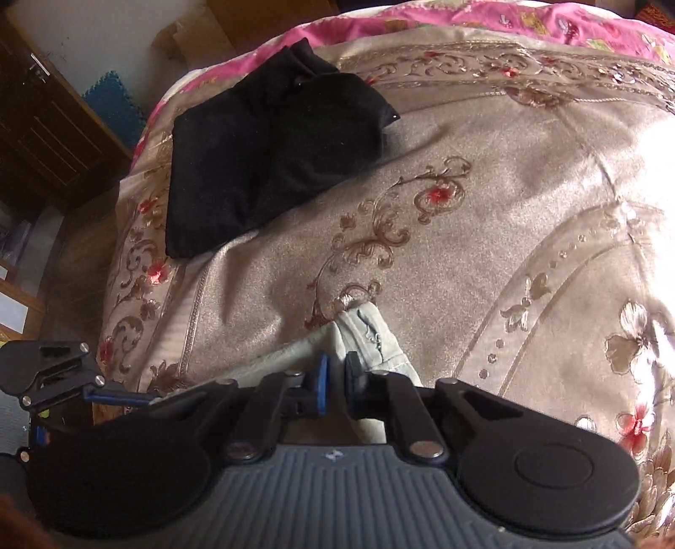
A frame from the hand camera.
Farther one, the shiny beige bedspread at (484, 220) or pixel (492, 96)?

Pixel (492, 96).

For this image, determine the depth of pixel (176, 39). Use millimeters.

About 945 millimeters.

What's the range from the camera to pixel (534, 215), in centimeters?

About 17.8 centimeters.

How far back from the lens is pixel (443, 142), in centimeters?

About 23.3 centimeters.

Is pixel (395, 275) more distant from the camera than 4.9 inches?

Yes.

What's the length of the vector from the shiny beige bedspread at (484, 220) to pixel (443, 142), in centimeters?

About 8.7 centimeters.

